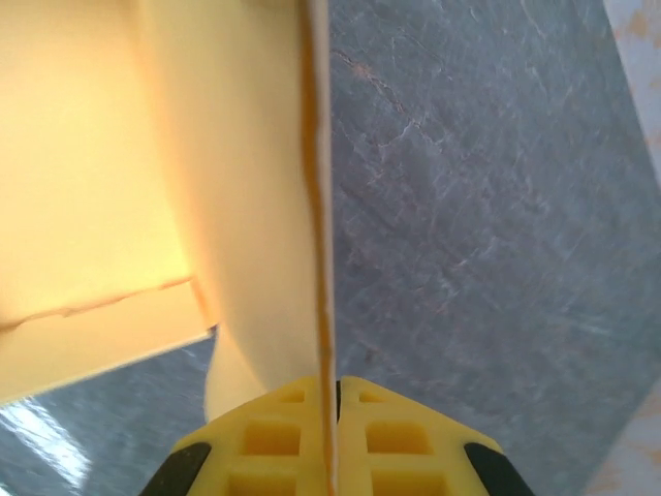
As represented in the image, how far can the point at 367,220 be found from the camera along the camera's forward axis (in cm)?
33.7

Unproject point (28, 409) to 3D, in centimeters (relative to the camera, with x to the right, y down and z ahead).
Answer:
(-18.1, 9.7, 23.6)

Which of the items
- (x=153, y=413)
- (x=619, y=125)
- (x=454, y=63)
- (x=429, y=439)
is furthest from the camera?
(x=619, y=125)

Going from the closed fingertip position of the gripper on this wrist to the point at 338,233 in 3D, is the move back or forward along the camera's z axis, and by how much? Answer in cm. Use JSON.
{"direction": "forward", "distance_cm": 23.2}

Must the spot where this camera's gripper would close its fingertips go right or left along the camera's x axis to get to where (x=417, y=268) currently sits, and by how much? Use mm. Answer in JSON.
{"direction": "right", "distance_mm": 74}

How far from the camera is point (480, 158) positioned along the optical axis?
0.390 m

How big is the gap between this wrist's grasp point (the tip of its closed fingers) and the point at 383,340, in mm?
265

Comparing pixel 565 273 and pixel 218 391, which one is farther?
pixel 565 273

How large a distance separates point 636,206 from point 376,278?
40.4 centimetres

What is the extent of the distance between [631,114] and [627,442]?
434 mm

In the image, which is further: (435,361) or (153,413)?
(435,361)

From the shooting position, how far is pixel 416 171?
35.7cm

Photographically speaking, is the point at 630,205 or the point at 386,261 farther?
the point at 630,205

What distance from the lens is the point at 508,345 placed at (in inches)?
16.65

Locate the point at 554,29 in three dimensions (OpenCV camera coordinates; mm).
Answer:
(235, -230, 428)

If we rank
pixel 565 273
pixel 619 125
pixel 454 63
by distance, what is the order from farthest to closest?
1. pixel 619 125
2. pixel 565 273
3. pixel 454 63

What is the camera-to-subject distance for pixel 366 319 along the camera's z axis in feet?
1.122

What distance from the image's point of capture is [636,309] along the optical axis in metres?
0.531

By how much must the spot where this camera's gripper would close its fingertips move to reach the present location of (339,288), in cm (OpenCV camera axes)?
(0.3, 0.1, 23.5)

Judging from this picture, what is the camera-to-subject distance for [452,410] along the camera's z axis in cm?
39.2

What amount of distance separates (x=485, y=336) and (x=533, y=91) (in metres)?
0.259

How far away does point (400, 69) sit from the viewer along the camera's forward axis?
344 mm

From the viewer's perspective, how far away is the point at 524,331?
0.433 m

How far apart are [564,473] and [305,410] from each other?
549 millimetres

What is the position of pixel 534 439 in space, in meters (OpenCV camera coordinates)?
(0.225, 0.220, 0.450)

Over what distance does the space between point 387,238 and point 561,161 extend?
0.244 meters

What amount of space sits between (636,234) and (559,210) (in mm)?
163
